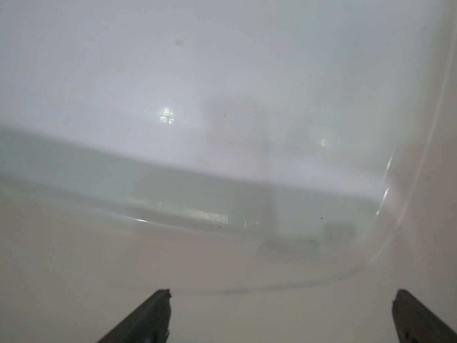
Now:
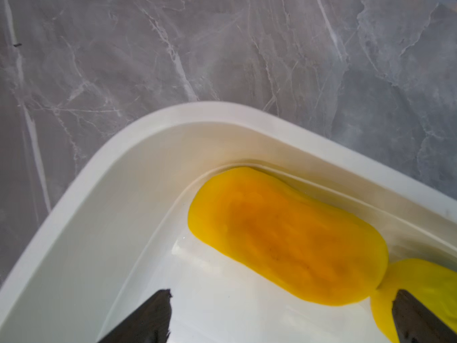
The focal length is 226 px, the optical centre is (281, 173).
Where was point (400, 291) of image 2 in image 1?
on the gripper
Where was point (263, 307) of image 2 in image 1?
[213, 164]
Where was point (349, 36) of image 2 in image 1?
out of view
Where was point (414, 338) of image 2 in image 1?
on the gripper
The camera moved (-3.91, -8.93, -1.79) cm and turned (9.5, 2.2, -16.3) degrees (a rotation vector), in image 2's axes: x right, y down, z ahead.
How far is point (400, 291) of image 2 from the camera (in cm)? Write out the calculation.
In image 1: it moves with the camera, so can't triangulate
Depth by eye ≈ 9.4 cm
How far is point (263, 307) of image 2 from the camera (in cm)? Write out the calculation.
In image 1: (213, 164)
Lens distortion: small, but non-square pixels can throw off triangulation
Depth by eye ≈ 17.2 cm
